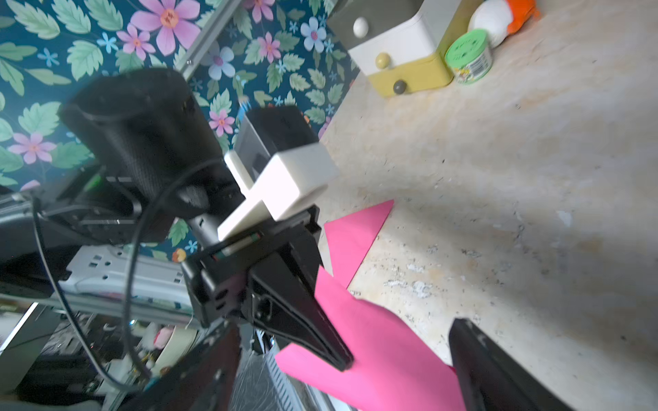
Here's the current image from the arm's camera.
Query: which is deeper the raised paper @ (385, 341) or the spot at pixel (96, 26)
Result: The spot at pixel (96, 26).
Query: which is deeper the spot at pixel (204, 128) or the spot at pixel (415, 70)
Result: The spot at pixel (415, 70).
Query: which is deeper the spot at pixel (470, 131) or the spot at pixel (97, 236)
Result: The spot at pixel (470, 131).
